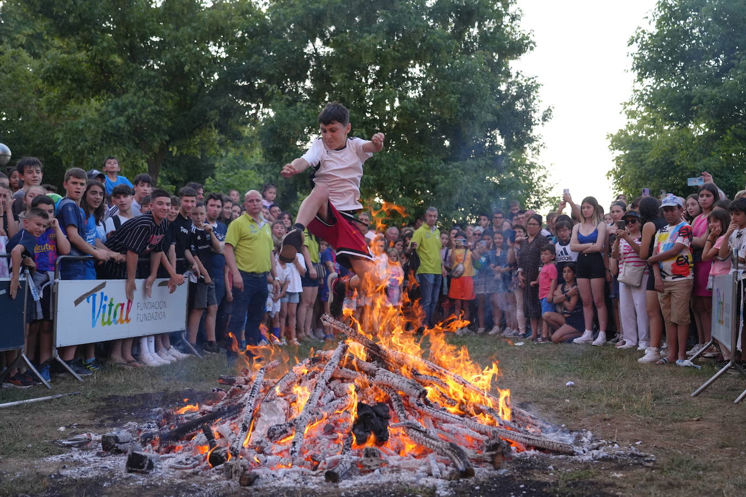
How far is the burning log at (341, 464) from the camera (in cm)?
399.4
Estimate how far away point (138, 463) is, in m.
4.168
